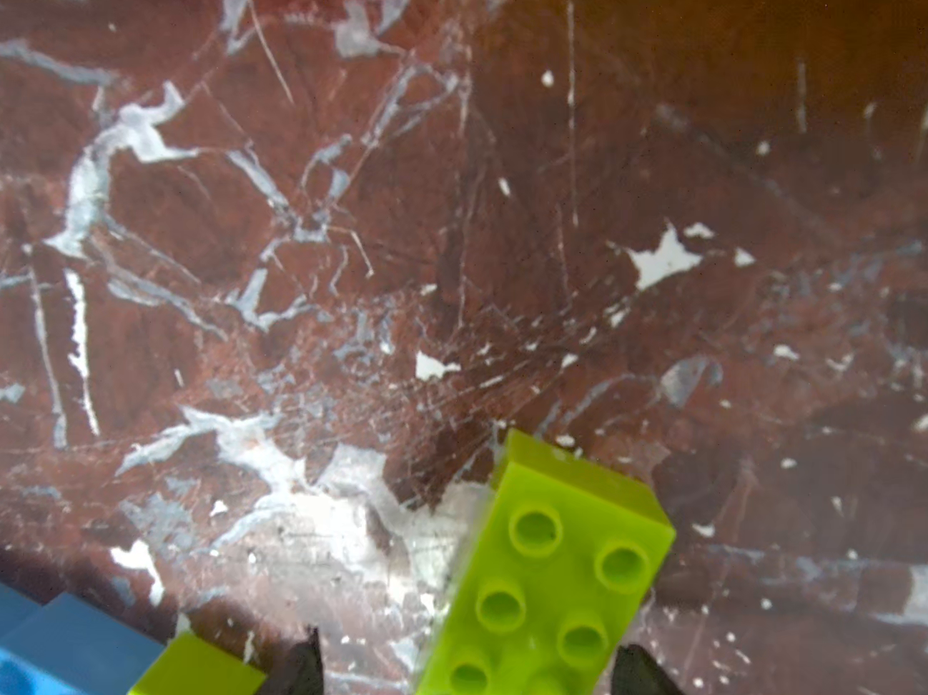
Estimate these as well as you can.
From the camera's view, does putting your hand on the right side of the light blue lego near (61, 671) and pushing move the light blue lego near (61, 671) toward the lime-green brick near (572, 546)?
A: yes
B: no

B

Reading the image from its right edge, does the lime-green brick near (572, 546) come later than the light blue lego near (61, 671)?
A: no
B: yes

A

